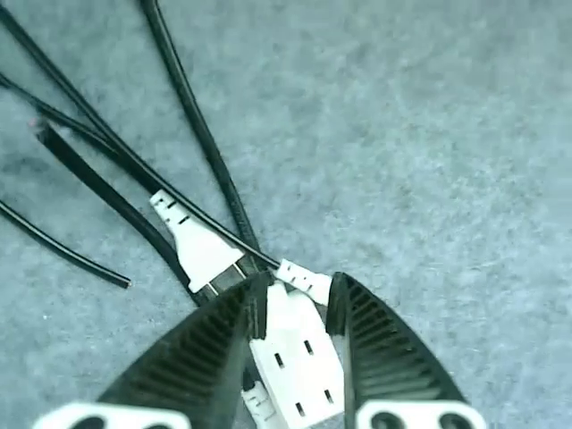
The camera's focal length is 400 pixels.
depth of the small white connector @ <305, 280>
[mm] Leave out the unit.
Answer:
163
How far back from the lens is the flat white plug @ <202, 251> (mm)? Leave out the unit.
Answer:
161
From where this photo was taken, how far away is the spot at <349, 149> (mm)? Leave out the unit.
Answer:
165
